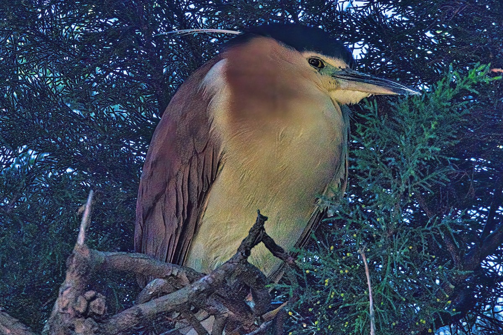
How much distance separates the camera from the nankeen night heron? Measure in inches. Format: JSON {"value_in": 27.9}
how far is the bare twig located at [85, 219] from the nankeen night heron located at [251, 146] in real life
Measure in inches. Format: JSON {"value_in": 6.9}
Longest visible extent of the bare twig located at [85, 219]? Measure in inches. Format: JSON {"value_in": 1.5}
will need to grip the nankeen night heron, how wide is it
Measure in inches. Format: JSON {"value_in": 6.3}
How far does the bare twig located at [85, 219] lie from the point of view of this shot? Measure in inches. Format: JSON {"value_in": 23.0}
